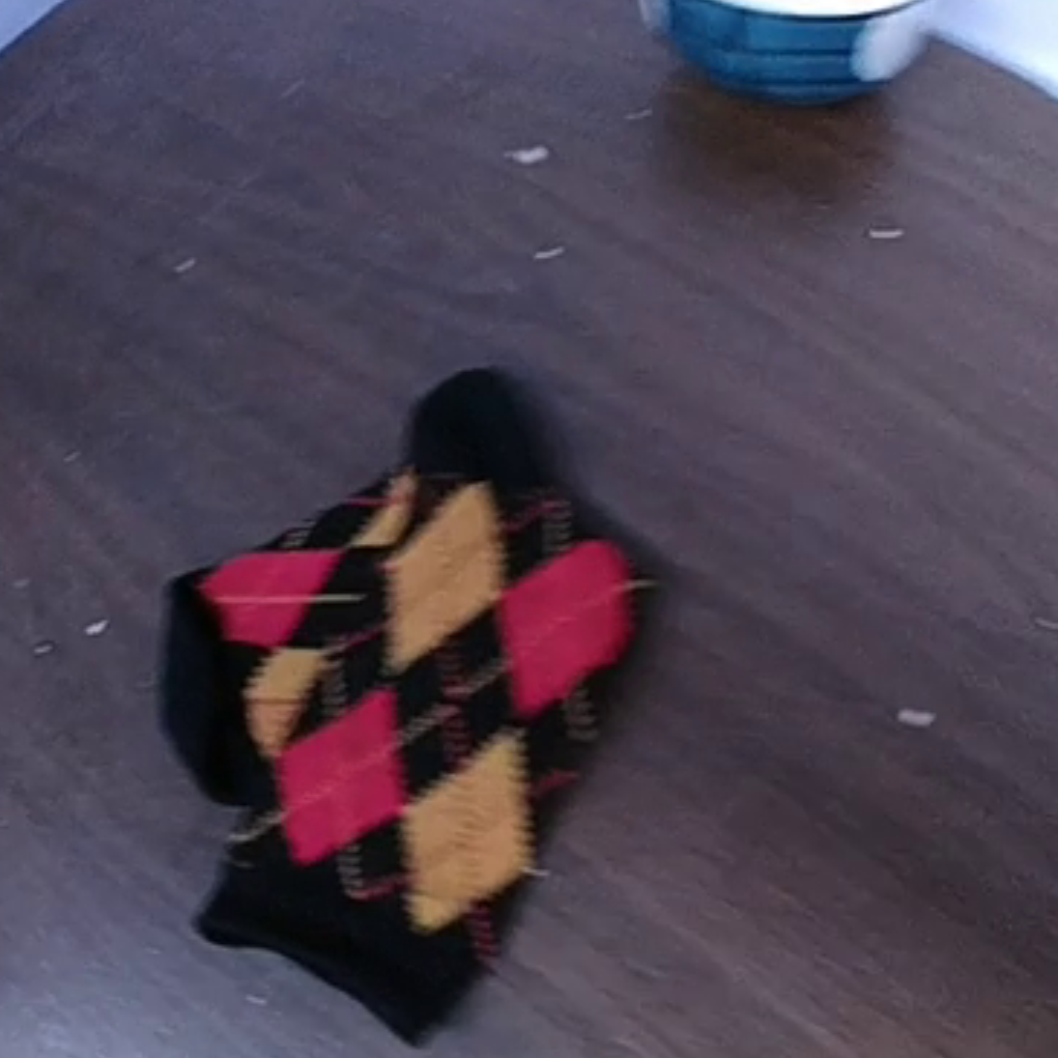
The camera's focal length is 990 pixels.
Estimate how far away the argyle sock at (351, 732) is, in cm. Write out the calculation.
Physical size: about 17.7 cm
Edges: (253, 943), (512, 389)
Apparent size = sqrt((512 - 253)^2 + (943 - 389)^2) = 612 px
Depth = focal length * physical size / apparent size = 990 * 17.7 / 612 = 28.6 cm
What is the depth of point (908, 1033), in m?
0.226
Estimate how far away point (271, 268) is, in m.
0.347
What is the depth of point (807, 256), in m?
0.320
